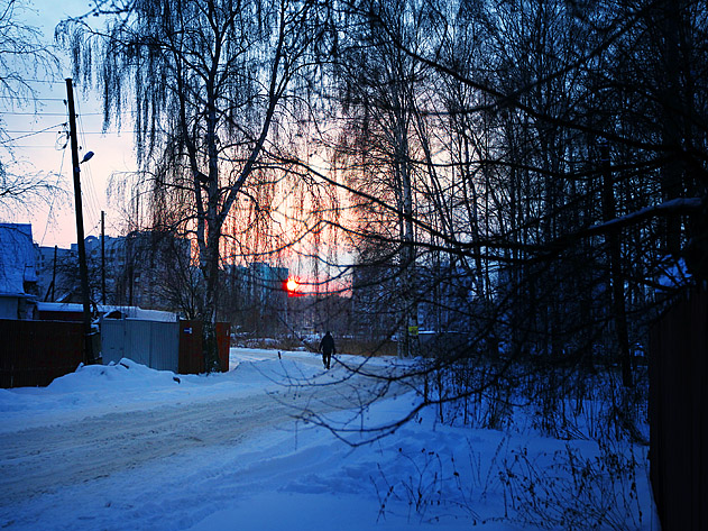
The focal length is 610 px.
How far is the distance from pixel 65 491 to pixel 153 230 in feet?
36.1

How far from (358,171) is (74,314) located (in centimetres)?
3573

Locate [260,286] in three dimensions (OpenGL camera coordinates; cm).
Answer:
(-54, -12, -353)

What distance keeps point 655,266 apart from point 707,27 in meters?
2.62

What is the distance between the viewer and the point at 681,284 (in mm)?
4091

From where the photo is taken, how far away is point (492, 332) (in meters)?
4.15

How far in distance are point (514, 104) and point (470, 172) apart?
0.90 meters

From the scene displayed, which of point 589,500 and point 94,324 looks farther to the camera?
point 94,324

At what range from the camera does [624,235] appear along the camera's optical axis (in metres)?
4.61

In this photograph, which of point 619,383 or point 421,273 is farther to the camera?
point 619,383

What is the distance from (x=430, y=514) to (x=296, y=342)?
107 inches

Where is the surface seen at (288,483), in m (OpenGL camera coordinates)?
(-0.71, -2.37, -6.55)

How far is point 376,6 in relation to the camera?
375 cm

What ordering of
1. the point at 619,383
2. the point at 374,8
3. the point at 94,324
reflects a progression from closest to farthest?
1. the point at 374,8
2. the point at 619,383
3. the point at 94,324

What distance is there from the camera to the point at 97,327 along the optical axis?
20335 mm

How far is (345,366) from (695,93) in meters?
4.73

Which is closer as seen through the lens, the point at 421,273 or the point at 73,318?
the point at 421,273

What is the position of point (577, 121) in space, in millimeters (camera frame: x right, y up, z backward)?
(1693, 1094, -4882)

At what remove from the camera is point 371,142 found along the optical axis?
4.67 metres

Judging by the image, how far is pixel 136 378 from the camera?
17.4 metres

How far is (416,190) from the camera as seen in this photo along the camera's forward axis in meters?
4.72

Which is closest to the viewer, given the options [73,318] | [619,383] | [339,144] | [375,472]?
[339,144]

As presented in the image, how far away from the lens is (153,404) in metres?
13.7
